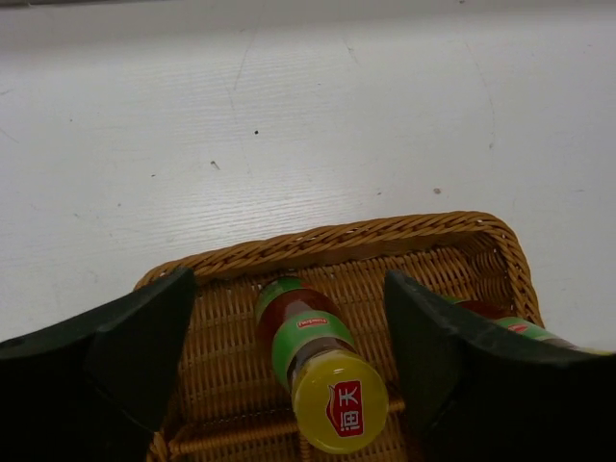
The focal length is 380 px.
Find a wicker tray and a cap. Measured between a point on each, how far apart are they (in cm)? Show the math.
Wicker tray: pixel (229, 413), depth: about 30.0 cm
Cap: pixel (339, 395), depth: about 13.0 cm
Difference across the image: about 11.2 cm
Depth difference = 30.0 - 13.0 = 17.0 cm
Straight-line distance = sqrt(difference across the image^2 + depth difference^2) = sqrt(11.2^2 + 17.0^2) = 20.4 cm
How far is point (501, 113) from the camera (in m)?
0.37
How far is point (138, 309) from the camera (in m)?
0.10
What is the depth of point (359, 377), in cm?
13.2
